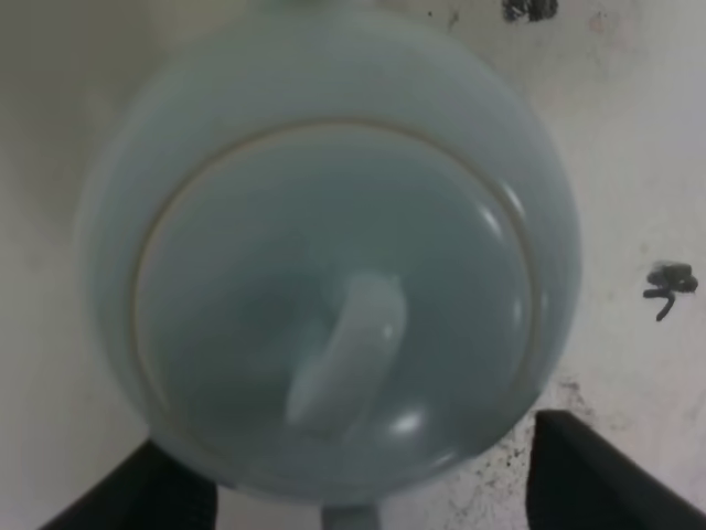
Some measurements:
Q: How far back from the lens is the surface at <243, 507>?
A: 17.5 cm
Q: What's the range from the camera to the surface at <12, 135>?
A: 13.8 cm
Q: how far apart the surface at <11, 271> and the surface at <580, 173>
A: 12.8 cm
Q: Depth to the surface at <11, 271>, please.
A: 14.8 cm
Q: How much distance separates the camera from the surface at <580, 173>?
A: 15.1 cm
